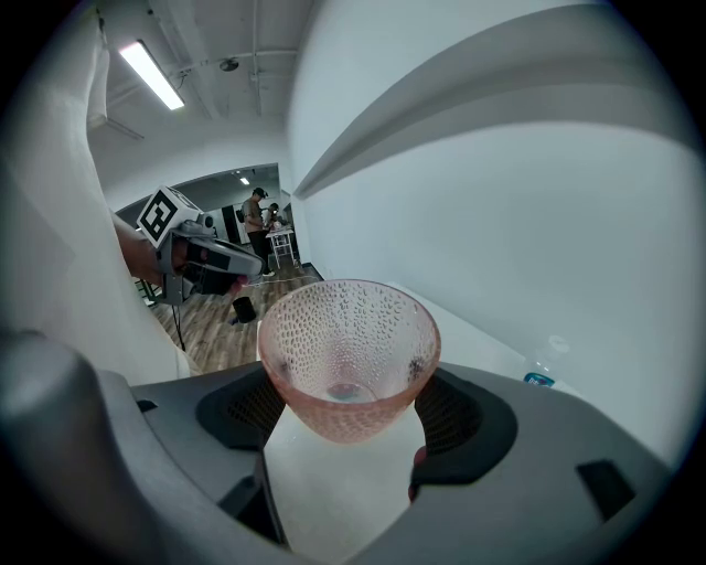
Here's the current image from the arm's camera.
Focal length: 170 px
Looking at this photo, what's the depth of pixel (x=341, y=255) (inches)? The z-distance from the camera to pixel (x=341, y=255) is 62.6 inches.
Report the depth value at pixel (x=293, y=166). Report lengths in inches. The estimated depth of pixel (x=293, y=166) from the camera is 85.4 inches.
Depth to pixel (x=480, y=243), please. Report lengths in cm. Measured from the camera, pixel (x=480, y=243) is 41.1 centimeters away.
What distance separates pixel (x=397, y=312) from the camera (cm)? Pixel (x=397, y=312) lies at roughly 9.5 centimeters from the camera.
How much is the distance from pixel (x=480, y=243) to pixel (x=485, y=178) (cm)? Straight-line distance, pixel (x=480, y=243) to pixel (x=485, y=178): 18.5 centimeters.
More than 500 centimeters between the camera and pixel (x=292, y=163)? no
